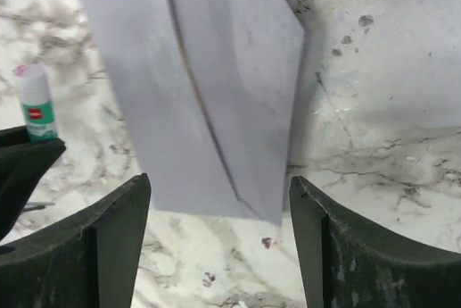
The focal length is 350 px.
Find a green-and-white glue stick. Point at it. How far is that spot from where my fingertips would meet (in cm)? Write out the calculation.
Where the fingertips would meet: at (219, 185), depth ≈ 14.9 cm
Green-and-white glue stick: at (32, 87), depth ≈ 22.6 cm
Ahead = object depth - fingertip depth = 22.6 - 14.9 = 7.7 cm
Right of the fingertips ≈ -12.5 cm
Down from the fingertips ≈ -5.3 cm
Distance = sqrt(ahead^2 + right^2 + down^2) = sqrt(7.7^2 + (-12.5)^2 + (-5.3)^2) = 15.6 cm
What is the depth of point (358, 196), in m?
0.193
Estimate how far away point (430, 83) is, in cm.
15.3
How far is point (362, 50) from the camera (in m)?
0.164
